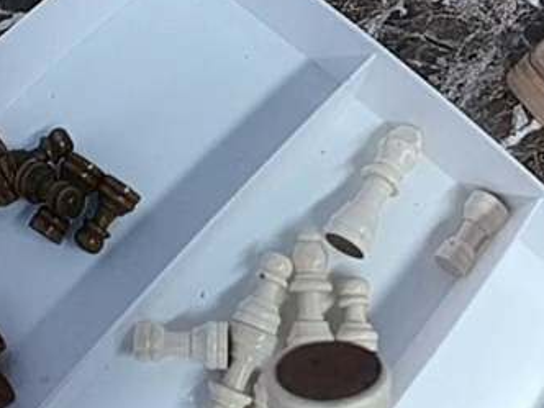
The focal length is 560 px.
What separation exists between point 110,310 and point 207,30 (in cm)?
11.9

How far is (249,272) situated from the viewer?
7.93 inches

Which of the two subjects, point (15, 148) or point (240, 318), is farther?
point (15, 148)

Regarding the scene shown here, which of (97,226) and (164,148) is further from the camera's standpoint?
(164,148)

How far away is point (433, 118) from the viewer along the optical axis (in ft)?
0.656

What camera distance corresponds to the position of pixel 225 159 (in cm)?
21.2

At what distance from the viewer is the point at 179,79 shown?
0.219 m

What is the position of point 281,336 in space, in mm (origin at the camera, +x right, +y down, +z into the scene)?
(3, 45, 190)

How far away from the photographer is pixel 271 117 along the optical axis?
8.61 inches

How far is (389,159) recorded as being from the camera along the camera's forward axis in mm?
205

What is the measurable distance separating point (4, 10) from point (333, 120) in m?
0.156

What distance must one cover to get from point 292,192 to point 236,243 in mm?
28

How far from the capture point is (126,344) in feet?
0.616

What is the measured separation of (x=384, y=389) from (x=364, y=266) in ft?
0.463

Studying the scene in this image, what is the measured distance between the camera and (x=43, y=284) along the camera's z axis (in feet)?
0.631

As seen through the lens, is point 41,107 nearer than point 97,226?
No

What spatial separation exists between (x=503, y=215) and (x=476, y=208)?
1.1 centimetres

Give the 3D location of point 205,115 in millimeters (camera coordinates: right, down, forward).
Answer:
(-26, -34, 216)

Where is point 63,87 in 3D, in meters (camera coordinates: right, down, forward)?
(-0.085, -0.046, 0.214)

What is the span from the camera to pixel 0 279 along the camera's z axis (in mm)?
191

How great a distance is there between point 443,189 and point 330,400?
0.547 feet
